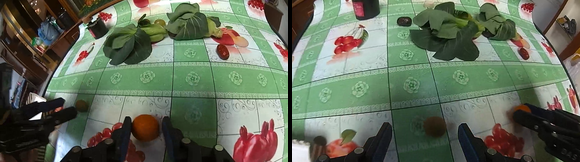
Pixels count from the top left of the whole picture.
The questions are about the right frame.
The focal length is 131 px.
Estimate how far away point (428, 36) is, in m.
0.192
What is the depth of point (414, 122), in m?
0.145
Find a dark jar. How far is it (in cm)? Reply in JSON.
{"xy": [365, 5], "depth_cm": 19.4}
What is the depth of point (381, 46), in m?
0.191
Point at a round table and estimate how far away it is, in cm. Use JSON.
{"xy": [405, 87], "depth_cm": 16.3}
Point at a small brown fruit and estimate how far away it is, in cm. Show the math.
Pixel: (434, 126)
Edge pixels: (422, 126), (446, 126)
Apparent size = 446 - 422 = 24 px
Actual size: about 2.7 cm
Depth = focal length * actual size / apparent size = 131 * 2.7 / 24 = 14.7 cm
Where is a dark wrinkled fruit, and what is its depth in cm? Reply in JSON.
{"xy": [404, 21], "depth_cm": 20.6}
